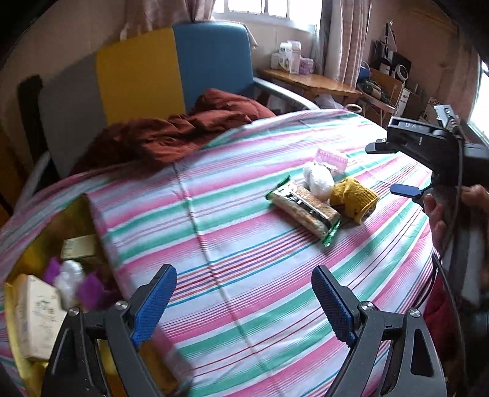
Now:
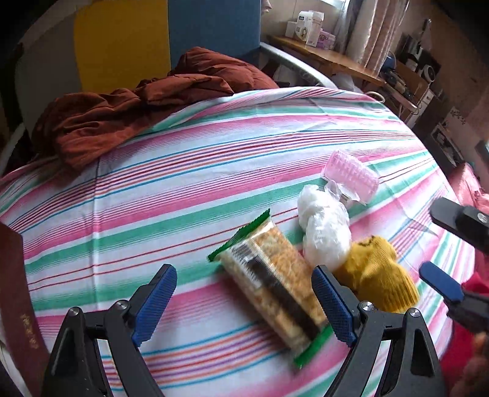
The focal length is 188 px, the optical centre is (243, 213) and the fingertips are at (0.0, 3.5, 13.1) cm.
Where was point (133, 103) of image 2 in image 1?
[191, 128]
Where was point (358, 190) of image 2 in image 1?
[336, 164]
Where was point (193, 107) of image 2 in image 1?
[230, 132]
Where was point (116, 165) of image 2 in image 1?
[189, 165]
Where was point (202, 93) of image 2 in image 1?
[234, 122]
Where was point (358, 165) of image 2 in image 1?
[333, 152]
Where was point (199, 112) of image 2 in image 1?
[234, 135]
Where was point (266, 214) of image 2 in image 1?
[288, 178]
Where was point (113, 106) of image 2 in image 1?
[179, 129]
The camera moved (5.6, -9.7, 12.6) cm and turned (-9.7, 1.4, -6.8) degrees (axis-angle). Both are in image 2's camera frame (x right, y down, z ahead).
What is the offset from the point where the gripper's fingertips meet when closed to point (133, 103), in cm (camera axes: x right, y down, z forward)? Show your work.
Match in image 1: (191, 128)
Lens distortion: too large to triangulate
Estimated depth: about 18.3 cm
Right of the camera: about -14.4 cm
Down from the camera: about -14.4 cm
Offset = (right, down, depth) - fingertips = (-14.4, -14.4, 18.3) - (0.0, 3.5, 13.1) = (-14.4, -17.9, 5.2) cm
If I closed now, would that point be between the fingertips? no
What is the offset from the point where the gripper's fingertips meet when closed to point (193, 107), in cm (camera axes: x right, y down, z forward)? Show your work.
Match in image 1: (230, 132)
Lens distortion: too large to triangulate
Estimated depth: about 21.7 cm
Right of the camera: about -6.7 cm
Down from the camera: about -14.2 cm
Offset = (right, down, depth) - fingertips = (-6.7, -14.2, 21.7) - (0.0, 3.5, 13.1) = (-6.7, -17.7, 8.6) cm
If I closed now, would that point be between the fingertips? no
